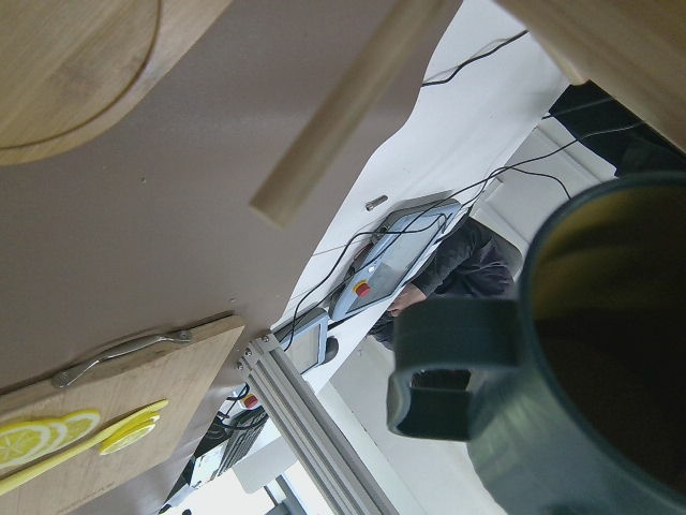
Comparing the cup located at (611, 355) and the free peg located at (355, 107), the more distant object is the cup.
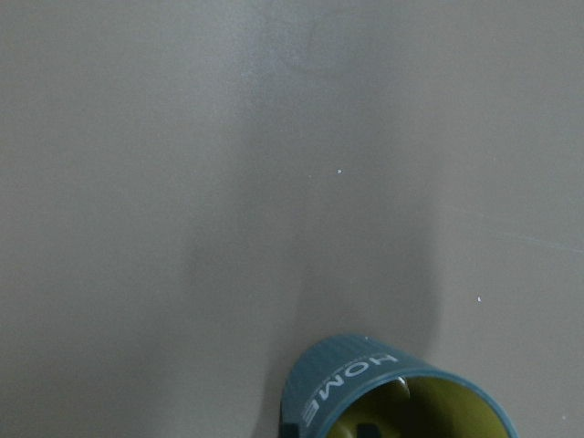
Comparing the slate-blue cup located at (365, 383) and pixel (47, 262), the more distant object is pixel (47, 262).
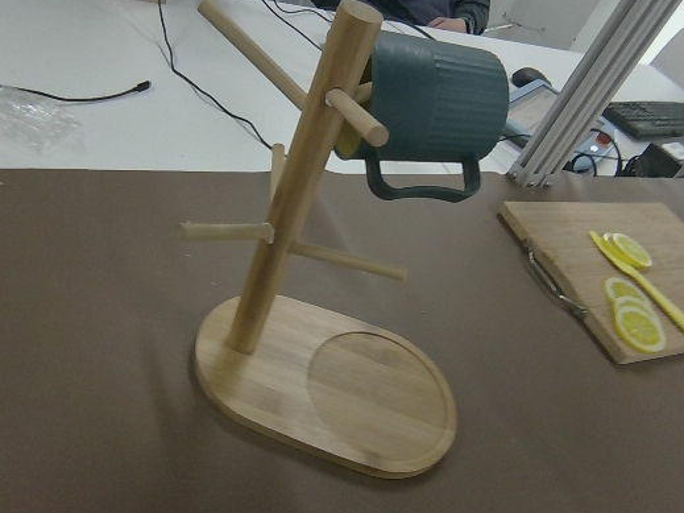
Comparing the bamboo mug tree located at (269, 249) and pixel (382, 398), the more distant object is pixel (382, 398).
